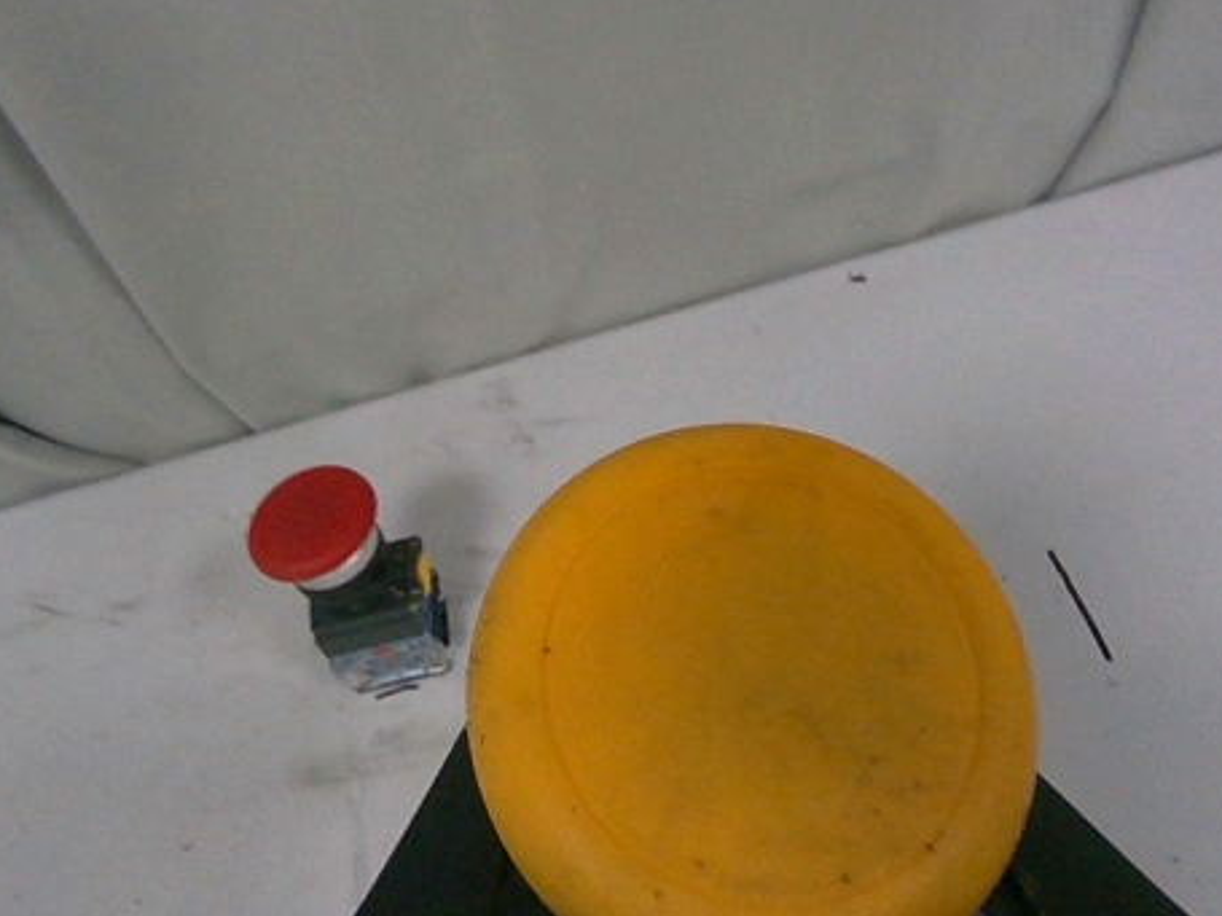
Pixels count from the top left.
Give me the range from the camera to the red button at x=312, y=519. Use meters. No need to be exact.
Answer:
0.30 m
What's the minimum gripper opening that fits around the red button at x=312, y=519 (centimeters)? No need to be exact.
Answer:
4 cm
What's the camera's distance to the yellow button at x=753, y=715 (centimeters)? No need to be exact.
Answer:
7 cm
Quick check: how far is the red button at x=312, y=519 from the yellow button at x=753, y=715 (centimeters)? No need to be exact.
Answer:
25 cm
